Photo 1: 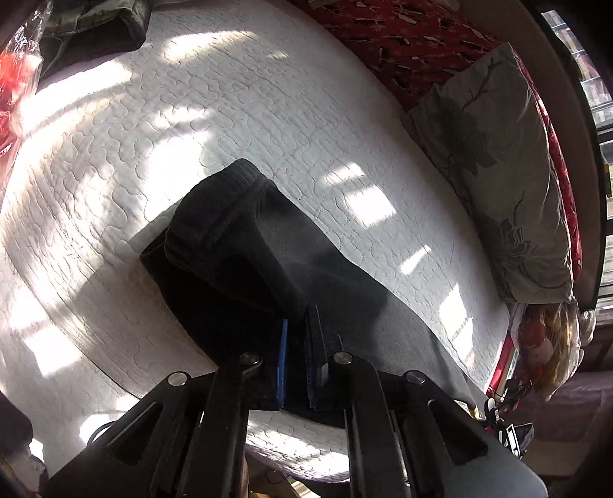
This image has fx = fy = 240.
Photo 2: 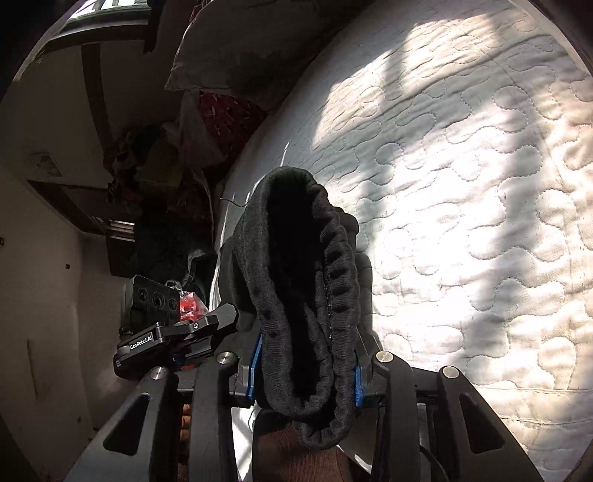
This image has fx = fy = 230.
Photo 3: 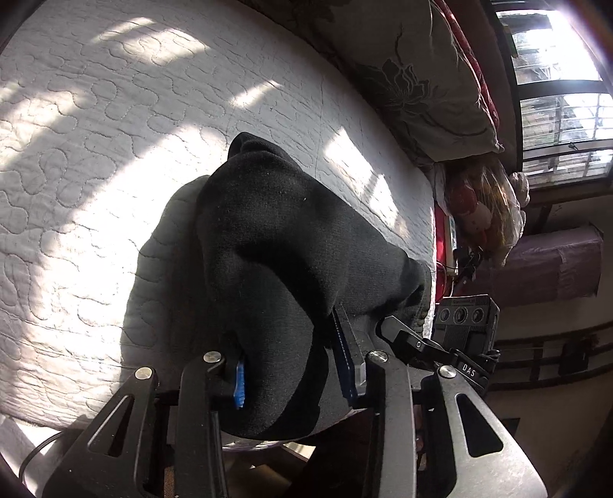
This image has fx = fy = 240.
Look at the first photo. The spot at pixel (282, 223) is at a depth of 20 centimetres.
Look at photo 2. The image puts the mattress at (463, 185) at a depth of 9 centimetres.
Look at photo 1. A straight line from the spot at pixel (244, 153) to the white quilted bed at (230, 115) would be 5 centimetres long.
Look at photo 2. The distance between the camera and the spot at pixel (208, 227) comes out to 92 centimetres.
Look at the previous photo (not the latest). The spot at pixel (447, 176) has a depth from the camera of 10 centimetres.
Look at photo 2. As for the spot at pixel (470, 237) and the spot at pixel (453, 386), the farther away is the spot at pixel (470, 237).
